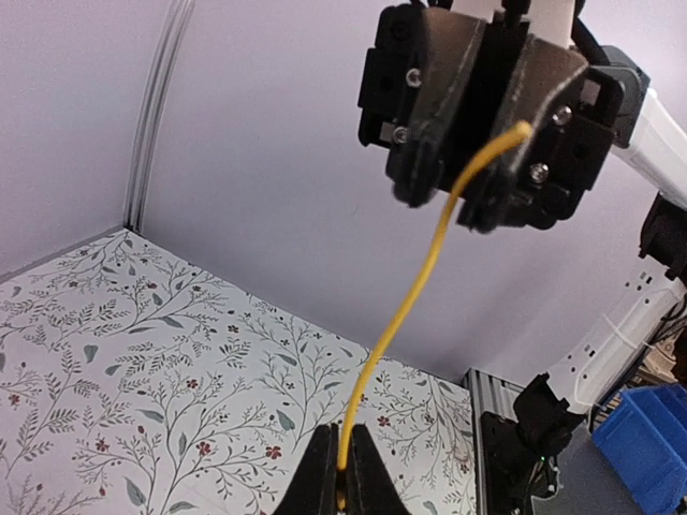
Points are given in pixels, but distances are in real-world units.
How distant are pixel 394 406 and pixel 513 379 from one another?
30.0 centimetres

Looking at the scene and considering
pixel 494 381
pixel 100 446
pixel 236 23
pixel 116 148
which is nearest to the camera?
pixel 100 446

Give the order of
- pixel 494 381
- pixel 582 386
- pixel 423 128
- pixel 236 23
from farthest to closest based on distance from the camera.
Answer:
pixel 494 381, pixel 236 23, pixel 582 386, pixel 423 128

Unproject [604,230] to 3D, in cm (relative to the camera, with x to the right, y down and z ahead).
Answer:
(44.6, -3.8, 50.6)

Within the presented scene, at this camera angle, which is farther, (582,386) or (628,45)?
(628,45)

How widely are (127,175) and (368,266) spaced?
0.496 m

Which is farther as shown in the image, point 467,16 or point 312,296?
point 312,296

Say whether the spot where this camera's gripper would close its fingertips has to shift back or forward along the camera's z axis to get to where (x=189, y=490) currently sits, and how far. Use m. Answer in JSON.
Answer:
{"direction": "forward", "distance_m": 0.180}

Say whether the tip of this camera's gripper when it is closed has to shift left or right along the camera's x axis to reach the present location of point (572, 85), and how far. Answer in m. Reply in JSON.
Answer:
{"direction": "right", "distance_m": 0.064}

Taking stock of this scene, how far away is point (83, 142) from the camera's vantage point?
0.477m

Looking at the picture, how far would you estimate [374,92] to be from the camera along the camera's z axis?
0.138 m

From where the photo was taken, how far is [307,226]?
2.002ft

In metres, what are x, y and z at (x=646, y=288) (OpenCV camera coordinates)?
(0.332, 0.039, 0.300)

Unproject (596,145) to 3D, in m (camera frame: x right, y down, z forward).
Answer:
(0.096, -0.040, 0.110)

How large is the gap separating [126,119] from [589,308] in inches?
35.57

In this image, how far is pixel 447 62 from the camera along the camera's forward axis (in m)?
0.080

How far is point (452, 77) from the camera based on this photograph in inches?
3.05

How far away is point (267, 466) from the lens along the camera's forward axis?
1.093 feet

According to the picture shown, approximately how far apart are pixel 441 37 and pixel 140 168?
0.693 metres

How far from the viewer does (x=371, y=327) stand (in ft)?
2.113

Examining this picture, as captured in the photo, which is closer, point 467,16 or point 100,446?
point 467,16

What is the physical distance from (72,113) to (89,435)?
451 mm

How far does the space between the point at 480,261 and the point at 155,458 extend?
0.532 metres

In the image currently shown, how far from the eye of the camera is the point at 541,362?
23.89 inches

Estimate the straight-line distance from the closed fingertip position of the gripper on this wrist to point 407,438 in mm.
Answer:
400

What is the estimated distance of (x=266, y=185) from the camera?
0.603 m

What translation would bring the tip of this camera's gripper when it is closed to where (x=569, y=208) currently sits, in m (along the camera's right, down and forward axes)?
(0.092, -0.069, 0.033)
